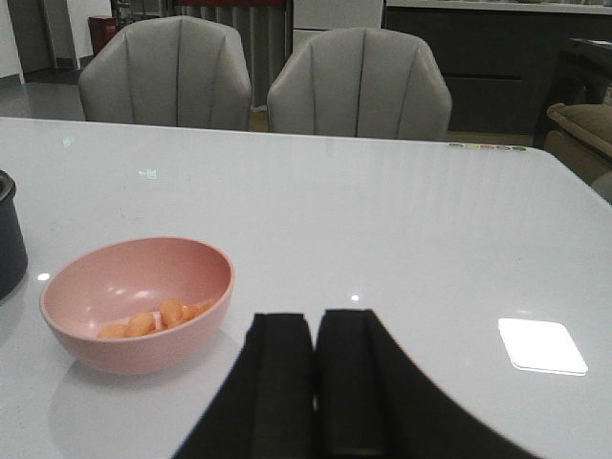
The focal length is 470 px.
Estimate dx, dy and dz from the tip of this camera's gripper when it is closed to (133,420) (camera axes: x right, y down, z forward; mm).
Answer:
(-113, 98, 190)

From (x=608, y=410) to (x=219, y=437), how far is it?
0.354 meters

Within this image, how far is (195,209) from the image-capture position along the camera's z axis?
593mm

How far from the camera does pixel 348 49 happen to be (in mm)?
1266

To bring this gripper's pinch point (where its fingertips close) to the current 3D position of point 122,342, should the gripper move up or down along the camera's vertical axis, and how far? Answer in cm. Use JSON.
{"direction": "down", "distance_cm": 4.3}

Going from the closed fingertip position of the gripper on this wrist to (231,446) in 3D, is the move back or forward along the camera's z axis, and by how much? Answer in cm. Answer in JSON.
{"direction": "back", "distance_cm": 4.7}

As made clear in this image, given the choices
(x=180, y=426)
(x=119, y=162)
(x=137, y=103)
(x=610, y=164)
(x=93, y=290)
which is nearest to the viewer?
(x=180, y=426)

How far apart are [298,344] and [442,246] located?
1.515 ft

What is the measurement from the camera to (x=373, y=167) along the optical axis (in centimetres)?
75.6

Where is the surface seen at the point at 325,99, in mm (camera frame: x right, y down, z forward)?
(59, -318, 1266)

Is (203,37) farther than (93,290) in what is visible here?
Yes

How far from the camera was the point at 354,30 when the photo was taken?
129.3 centimetres

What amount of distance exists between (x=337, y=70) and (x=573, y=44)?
45.16 inches

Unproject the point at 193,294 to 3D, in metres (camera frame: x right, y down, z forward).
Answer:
(-0.091, 0.063, 0.393)

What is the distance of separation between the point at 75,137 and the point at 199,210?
0.399 metres

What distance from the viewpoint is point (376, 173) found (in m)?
0.729

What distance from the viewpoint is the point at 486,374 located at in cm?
35.5

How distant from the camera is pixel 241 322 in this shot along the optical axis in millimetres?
398

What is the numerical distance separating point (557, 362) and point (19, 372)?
0.401 metres

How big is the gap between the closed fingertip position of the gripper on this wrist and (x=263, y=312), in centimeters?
30.1

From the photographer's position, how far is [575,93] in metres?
1.722

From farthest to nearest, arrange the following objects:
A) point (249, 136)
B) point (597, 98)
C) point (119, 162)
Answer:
point (597, 98) > point (249, 136) > point (119, 162)

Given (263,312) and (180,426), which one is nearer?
(180,426)

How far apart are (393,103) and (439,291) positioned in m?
0.874

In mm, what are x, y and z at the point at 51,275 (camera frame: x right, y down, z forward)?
(-239, 55, 449)

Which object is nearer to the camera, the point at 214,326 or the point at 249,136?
the point at 214,326

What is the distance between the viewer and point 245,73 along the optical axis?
1.256 metres
